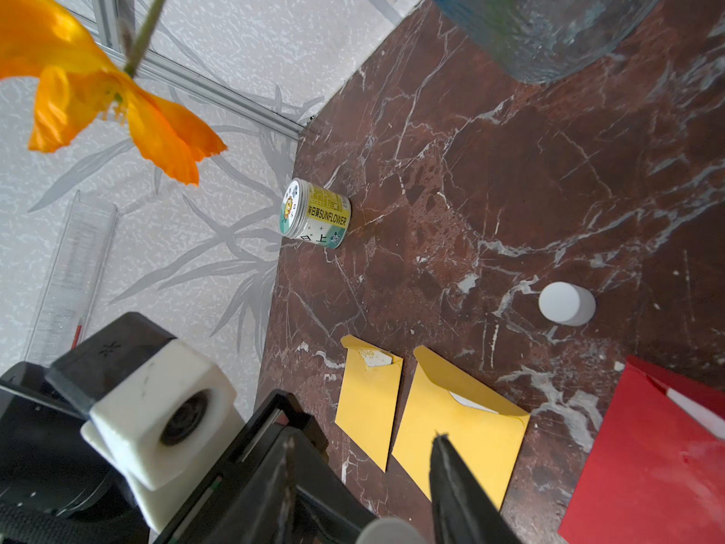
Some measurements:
Looking through the camera, pixel 197,443 is about 10.8 cm away.
The depth at pixel 693,266 is 16.0 cm.
The range from the camera to pixel 518,71 is 24.3 cm.
Along the camera's viewing axis, the white cap at pixel 567,303 is 18.6 cm out.
